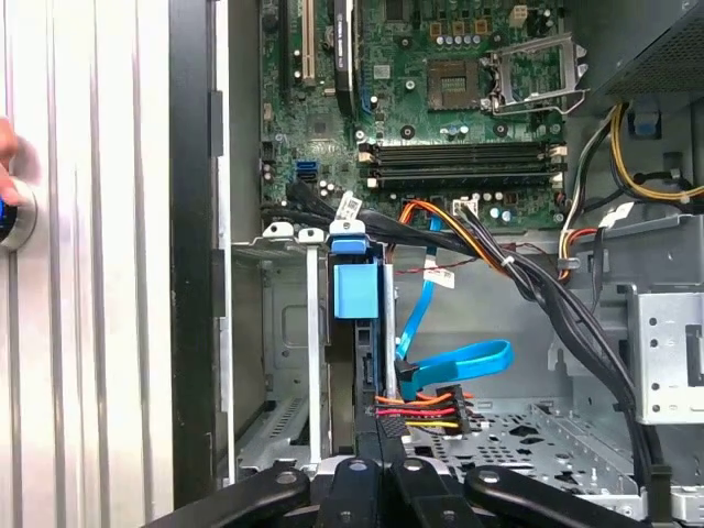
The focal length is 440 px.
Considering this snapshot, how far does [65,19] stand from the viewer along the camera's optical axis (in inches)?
15.48

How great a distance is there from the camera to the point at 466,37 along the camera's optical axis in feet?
1.137

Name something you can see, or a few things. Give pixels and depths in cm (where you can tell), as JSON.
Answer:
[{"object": "disk", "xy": [354, 290], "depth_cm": 21.2}, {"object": "light blue flat cable", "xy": [457, 361]}]

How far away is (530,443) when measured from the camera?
0.293m

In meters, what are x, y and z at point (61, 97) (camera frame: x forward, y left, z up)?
(0.391, 0.261, 0.156)

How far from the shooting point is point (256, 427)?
28.0 cm

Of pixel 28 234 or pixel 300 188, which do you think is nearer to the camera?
pixel 300 188

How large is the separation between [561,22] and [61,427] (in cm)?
54.7

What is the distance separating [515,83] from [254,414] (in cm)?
32.7

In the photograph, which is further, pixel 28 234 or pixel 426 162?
pixel 28 234

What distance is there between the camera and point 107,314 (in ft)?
1.255

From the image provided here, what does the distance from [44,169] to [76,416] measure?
0.222 meters

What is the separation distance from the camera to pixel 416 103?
0.354 m

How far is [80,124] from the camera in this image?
38.9cm

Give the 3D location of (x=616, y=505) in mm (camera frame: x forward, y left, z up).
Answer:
(194, -120, -106)

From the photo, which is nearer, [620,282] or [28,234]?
[620,282]

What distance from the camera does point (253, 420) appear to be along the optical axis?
30.3 cm

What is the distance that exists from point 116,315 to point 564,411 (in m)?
0.388
